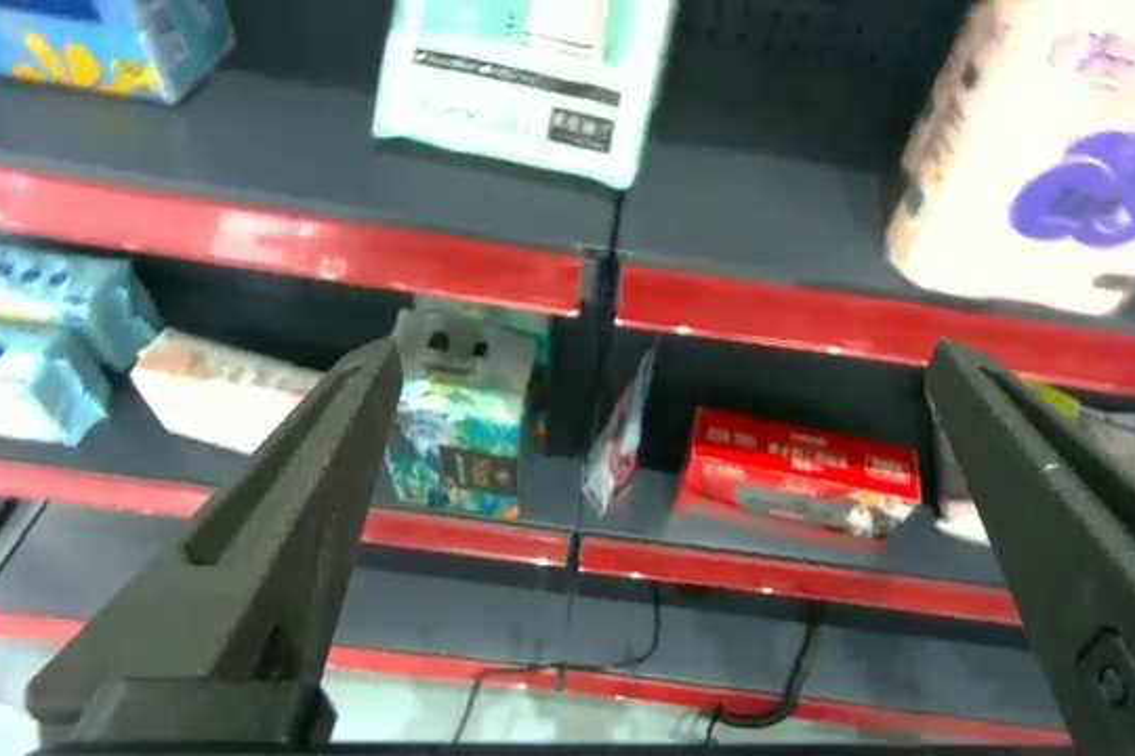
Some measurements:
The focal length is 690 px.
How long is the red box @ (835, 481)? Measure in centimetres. 23.8 centimetres
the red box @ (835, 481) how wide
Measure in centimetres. 10.0 centimetres
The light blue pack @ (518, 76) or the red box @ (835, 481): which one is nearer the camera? the light blue pack
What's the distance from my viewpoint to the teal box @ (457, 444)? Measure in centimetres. 62.6 centimetres
